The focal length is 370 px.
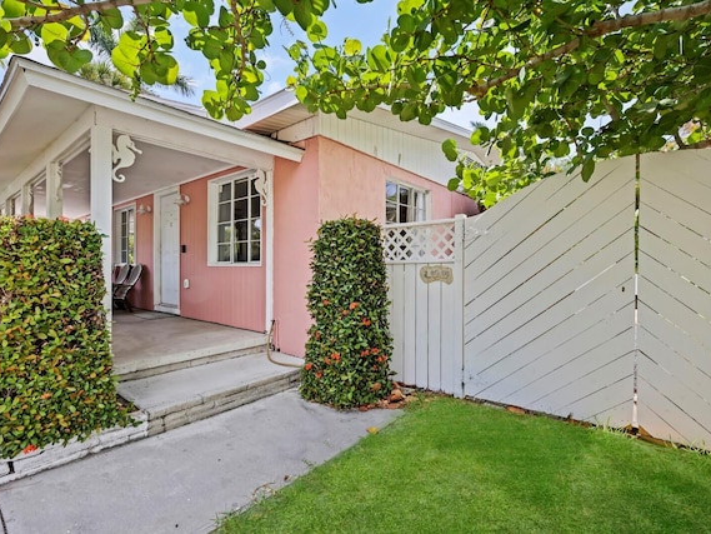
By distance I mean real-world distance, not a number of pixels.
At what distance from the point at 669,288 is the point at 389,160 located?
13.8 feet

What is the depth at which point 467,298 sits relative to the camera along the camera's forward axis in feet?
12.0

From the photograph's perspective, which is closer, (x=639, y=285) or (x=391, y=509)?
(x=391, y=509)

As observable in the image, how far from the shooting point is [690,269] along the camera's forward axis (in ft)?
8.70

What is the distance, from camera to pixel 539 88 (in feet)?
7.71

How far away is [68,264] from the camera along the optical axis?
8.83 feet

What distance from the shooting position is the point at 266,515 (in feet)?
6.53

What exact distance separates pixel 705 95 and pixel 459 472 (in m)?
2.75

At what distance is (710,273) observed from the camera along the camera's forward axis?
259 cm

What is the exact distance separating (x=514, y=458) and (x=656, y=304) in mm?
1582

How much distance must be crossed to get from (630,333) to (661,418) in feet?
2.10

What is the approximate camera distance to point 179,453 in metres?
2.70

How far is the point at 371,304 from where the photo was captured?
12.0ft

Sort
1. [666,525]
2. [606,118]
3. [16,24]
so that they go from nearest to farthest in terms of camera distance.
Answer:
1. [16,24]
2. [666,525]
3. [606,118]

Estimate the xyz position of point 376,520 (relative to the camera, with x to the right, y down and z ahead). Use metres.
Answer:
(0.11, 1.34, 1.94)

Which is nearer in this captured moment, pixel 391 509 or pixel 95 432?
pixel 391 509

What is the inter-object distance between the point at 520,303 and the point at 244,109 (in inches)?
110

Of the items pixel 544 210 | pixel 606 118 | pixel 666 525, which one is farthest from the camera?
pixel 606 118

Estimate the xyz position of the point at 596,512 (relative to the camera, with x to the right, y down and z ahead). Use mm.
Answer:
(1302, 1324, 1991)

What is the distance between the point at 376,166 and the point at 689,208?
3.90 meters

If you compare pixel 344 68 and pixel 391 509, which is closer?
pixel 391 509

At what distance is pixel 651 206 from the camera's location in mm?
2791

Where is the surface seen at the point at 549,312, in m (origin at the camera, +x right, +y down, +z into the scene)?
(1.70, 0.39, 3.23)
